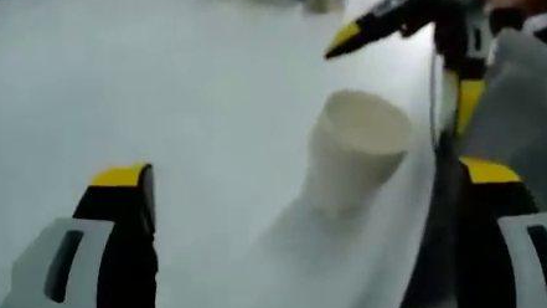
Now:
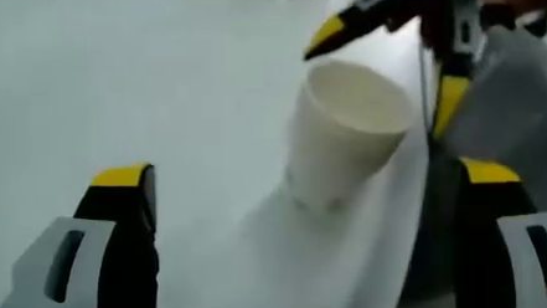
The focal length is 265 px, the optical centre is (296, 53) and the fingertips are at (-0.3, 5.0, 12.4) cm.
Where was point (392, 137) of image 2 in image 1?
[394, 156]
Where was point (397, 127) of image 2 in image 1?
[398, 143]
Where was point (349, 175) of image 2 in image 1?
[358, 188]
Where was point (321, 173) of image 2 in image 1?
[336, 184]
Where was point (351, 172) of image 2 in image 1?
[360, 185]
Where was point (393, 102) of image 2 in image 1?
[396, 122]
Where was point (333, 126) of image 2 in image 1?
[346, 145]
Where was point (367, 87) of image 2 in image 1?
[375, 110]
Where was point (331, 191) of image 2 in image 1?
[343, 201]
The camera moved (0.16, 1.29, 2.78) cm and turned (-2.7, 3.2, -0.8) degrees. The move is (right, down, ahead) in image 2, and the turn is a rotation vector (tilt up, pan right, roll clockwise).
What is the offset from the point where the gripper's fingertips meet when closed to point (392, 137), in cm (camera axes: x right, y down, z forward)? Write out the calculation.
Same point in image 1: (394, 156)
Lens distortion: too large to triangulate
Estimated depth ≈ 13.7 cm
Right of the camera ≈ 5.4 cm
Down from the camera ≈ 4.7 cm
Offset = (right, down, depth) − fingertips = (5.4, 4.7, 13.7) − (-0.3, 5.0, 12.4) = (5.7, -0.3, 1.3) cm
Would closing now pinch that exact spot? no
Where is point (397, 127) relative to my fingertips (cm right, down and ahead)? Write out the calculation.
Same point in image 1: (398, 143)
Lens distortion: too large to triangulate
Estimated depth ≈ 14.7 cm
Right of the camera ≈ 6.1 cm
Down from the camera ≈ 4.5 cm
Offset = (right, down, depth) − fingertips = (6.1, 4.5, 14.7) − (-0.3, 5.0, 12.4) = (6.4, -0.5, 2.3) cm
Would closing now pinch that exact spot? no
